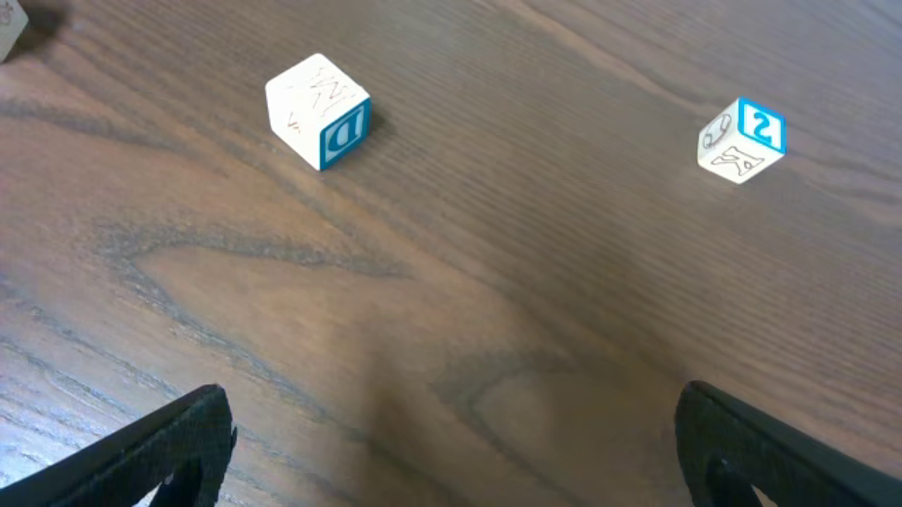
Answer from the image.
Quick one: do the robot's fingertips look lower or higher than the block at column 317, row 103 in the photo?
In the photo, the robot's fingertips appear lower than the block at column 317, row 103.
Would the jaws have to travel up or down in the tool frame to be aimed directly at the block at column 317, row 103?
Move the gripper up.
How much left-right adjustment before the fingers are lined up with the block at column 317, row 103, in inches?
It comes to 2.0 in to the left.
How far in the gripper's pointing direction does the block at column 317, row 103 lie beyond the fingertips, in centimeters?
11.2 cm.
